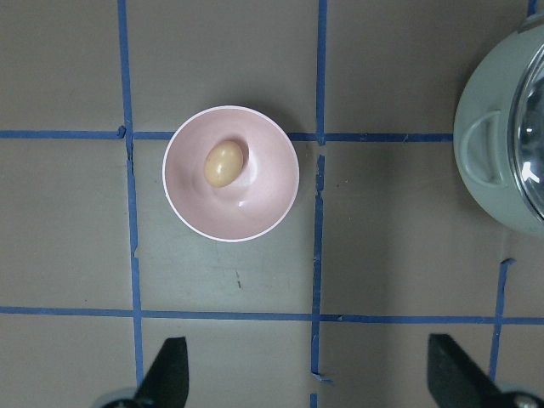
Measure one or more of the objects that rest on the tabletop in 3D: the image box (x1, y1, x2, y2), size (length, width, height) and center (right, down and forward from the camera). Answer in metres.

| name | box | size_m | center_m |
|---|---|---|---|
| pink bowl | [162, 106, 299, 242] | [0.147, 0.144, 0.068] | [-0.045, -0.037, 0.460] |

